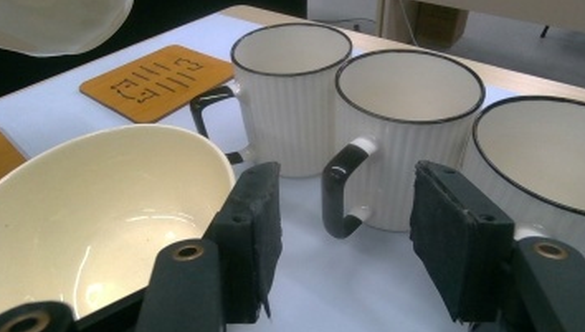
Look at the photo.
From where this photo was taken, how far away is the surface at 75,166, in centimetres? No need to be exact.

19 cm

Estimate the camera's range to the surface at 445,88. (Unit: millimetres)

230 mm

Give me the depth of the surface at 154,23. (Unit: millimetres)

1275 mm

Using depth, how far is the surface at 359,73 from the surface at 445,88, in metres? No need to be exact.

0.06 m

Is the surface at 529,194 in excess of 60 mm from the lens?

yes

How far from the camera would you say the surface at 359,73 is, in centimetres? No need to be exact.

24 cm

